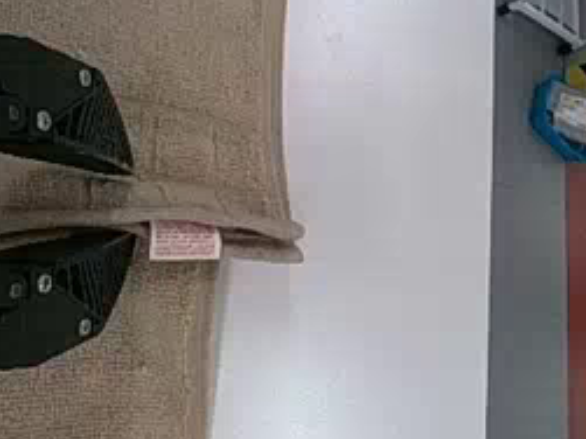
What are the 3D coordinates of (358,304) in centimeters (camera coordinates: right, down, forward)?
(3.8, 4.9, 29.1)

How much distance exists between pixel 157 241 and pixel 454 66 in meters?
0.253

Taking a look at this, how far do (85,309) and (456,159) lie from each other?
0.263 m

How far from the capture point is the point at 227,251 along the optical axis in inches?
9.42

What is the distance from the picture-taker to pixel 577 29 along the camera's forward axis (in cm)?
189.4

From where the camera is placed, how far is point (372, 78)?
0.315 meters

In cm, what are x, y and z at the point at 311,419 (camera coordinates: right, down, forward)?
(1.0, 10.4, 26.8)

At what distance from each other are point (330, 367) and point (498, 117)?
5.393 feet

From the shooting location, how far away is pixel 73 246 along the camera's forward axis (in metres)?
0.176

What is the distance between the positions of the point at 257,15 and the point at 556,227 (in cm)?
185.6

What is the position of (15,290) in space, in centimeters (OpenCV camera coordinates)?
(-7.8, 2.0, 14.5)

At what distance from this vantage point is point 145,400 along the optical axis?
0.224 m

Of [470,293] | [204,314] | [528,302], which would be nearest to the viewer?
[204,314]

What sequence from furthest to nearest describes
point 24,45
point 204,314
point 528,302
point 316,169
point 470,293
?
1. point 528,302
2. point 470,293
3. point 316,169
4. point 204,314
5. point 24,45

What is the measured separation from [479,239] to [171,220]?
225mm

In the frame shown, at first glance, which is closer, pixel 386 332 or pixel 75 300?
pixel 75 300

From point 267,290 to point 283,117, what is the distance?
9.4cm

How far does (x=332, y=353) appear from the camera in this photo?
27.9 centimetres

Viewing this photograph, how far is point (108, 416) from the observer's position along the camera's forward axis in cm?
21.6

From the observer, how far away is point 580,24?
191.5cm

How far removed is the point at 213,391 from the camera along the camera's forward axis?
0.242 m

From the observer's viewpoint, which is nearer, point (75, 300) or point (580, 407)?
point (75, 300)

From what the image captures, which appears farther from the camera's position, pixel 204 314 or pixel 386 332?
pixel 386 332
